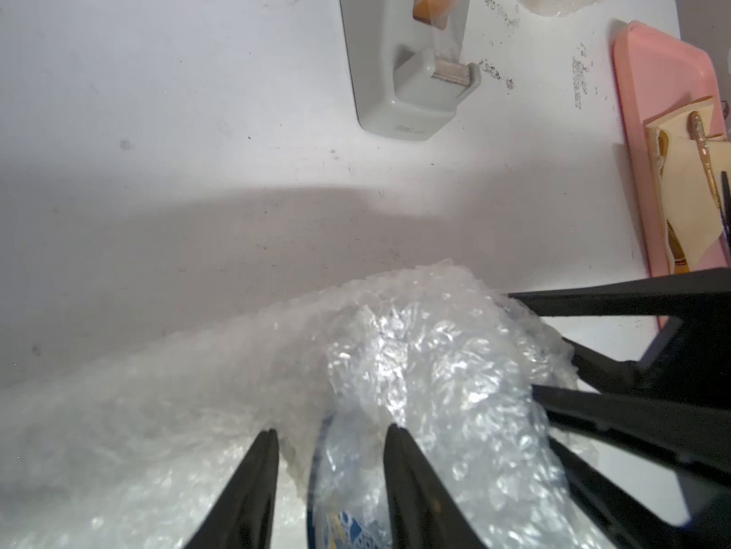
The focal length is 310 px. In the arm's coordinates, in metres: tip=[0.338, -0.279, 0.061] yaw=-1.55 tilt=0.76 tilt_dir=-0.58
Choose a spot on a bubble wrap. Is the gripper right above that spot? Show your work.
Bubble wrap: at (97, 458)
Going straight down, the gripper lands at: (282, 404)
Offset right in the image ~ -0.066 m
Offset up in the image ~ -0.009 m
Image right, in the arm's axes = (cos(yaw), sin(yaw)) = (cos(-1.55), sin(-1.55)) = (0.021, -1.000)
Image up, in the arm's axes = (-sin(yaw), cos(yaw)) = (1.000, 0.021)
Move = offset right * image right + offset up * image up = -0.066 * (0.021, -1.000) + (-0.009) * (1.000, 0.021) = (-0.010, 0.066) m
Goal = tip + move = (0.338, -0.279) + (-0.010, 0.066) = (0.328, -0.213) m
Distance to move = sqrt((-0.010)**2 + 0.066**2) = 0.067 m
Lined up (within 0.02 m)? 0.067 >= 0.02, so no
